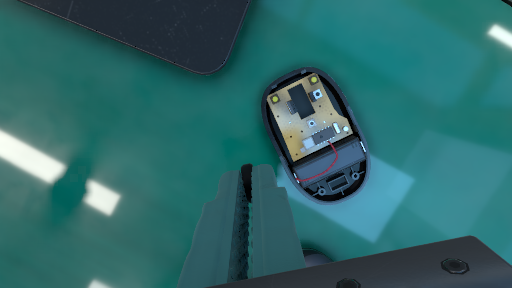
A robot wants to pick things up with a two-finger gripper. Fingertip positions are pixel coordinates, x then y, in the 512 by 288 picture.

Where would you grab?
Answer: [[265, 162], [369, 113]]

